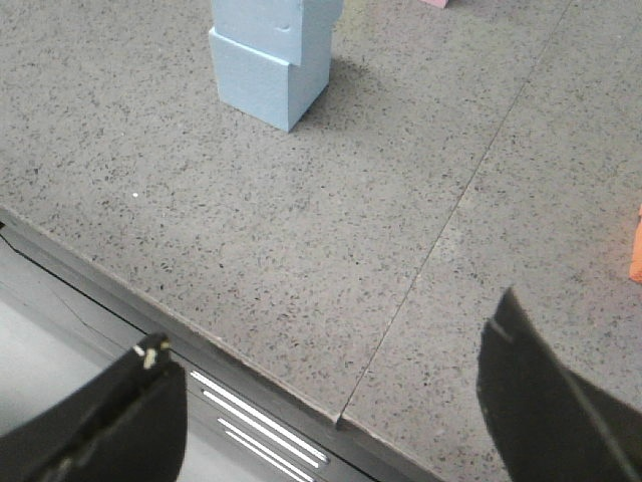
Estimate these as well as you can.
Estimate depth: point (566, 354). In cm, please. approx. 27.8 cm
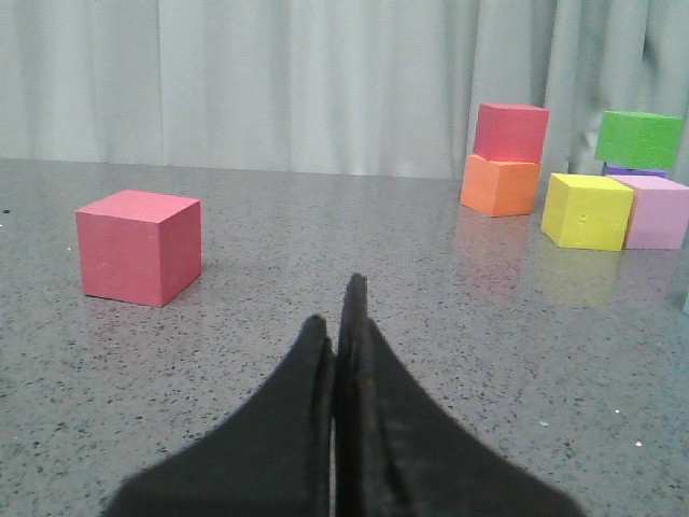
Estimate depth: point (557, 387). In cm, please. approx. 29.6 cm
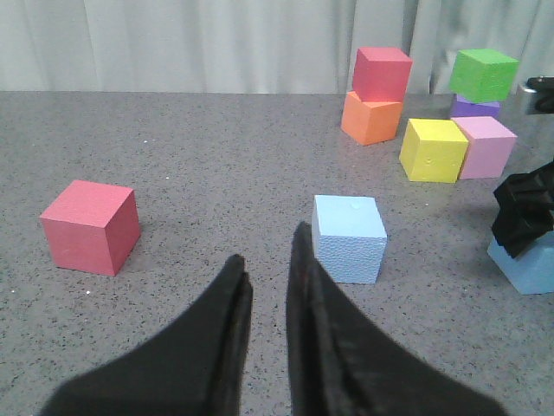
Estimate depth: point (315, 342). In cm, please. approx. 8.4 cm
